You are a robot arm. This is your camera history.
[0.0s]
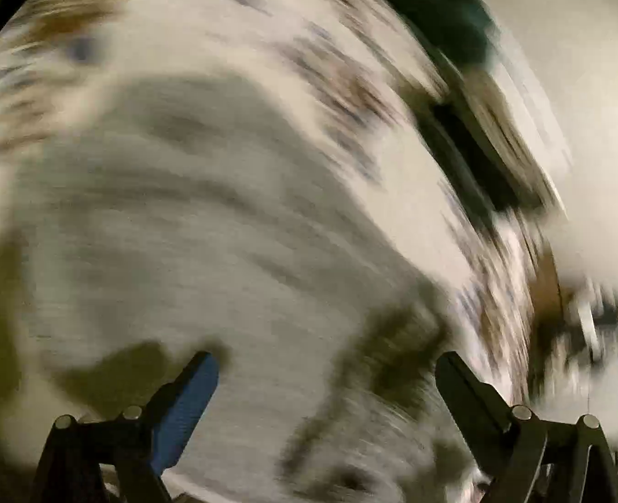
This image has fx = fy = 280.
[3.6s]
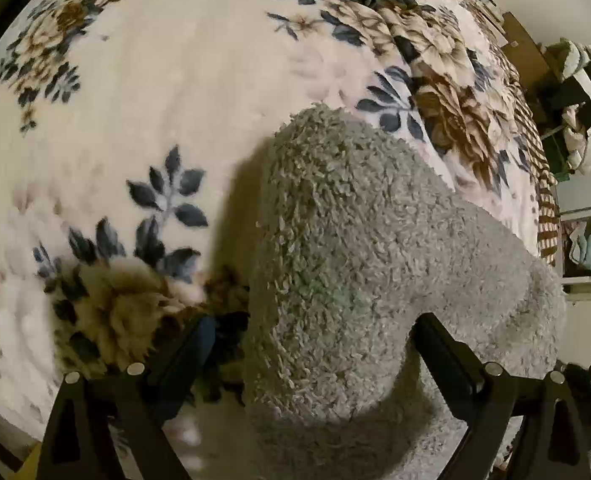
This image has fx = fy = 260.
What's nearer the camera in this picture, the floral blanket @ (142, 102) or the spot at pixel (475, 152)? Pretty sure it's the floral blanket @ (142, 102).
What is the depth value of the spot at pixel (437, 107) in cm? That's 21.7 cm.
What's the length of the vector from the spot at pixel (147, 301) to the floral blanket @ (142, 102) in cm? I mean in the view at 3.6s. Somewhere around 14.1 cm.
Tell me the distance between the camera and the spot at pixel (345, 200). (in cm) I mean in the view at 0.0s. Its depth is about 21.2 cm.
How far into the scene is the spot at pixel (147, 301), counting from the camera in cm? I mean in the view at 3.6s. It's roughly 15.5 cm from the lens.
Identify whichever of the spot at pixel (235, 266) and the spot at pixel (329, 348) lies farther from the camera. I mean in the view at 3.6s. The spot at pixel (235, 266) is deeper.
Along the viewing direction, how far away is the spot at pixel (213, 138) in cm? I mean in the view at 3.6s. Around 15.9 cm.
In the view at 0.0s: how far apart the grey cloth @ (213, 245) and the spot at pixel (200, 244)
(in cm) Around 0.7 cm.
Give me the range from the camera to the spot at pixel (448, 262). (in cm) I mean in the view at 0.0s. I'd say 31.3 cm.
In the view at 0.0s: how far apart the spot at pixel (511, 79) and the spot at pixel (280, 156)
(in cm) I'd say 183.3 cm.
